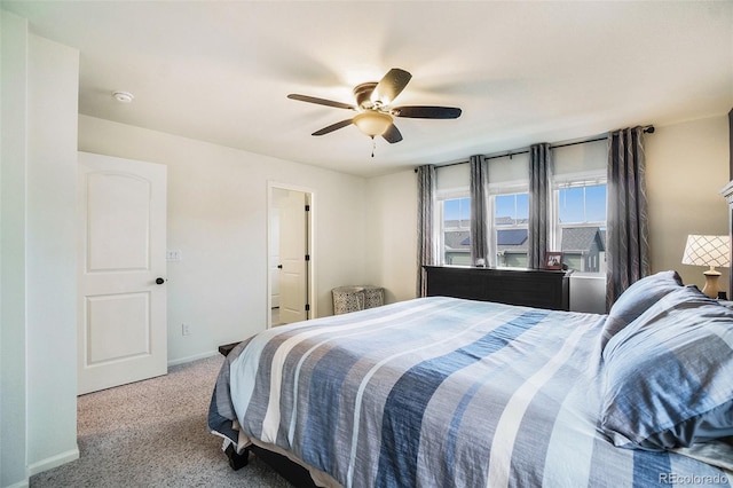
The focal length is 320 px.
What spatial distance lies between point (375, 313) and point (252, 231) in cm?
248

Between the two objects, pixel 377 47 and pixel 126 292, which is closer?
pixel 377 47

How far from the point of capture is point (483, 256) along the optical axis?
4.30 m

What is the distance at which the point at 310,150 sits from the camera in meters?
4.08

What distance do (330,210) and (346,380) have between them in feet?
13.3

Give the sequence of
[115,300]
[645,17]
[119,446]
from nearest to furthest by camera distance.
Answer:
[645,17] < [119,446] < [115,300]

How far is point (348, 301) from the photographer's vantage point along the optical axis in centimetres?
482

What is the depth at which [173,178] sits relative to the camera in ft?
11.5

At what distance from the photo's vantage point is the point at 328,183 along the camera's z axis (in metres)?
5.12

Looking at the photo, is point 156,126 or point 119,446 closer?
point 119,446

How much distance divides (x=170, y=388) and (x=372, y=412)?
2.54 metres

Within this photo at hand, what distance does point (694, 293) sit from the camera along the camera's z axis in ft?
4.89

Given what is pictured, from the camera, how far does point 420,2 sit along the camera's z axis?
163 centimetres

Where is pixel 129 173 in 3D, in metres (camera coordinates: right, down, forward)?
(-2.21, -0.66, 3.01)

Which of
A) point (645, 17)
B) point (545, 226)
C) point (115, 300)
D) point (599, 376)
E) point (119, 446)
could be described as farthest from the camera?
point (545, 226)

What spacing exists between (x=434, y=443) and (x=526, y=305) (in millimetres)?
3006

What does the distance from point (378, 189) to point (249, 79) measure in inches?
134

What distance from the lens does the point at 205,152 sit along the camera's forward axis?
3.74m

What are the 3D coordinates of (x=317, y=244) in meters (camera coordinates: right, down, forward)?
(-0.75, 0.01, 4.99)

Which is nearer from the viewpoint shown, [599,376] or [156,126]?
[599,376]

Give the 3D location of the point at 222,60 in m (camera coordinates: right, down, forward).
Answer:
(-0.94, -1.21, 2.12)

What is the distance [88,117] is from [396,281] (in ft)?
13.9

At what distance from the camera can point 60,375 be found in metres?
1.90
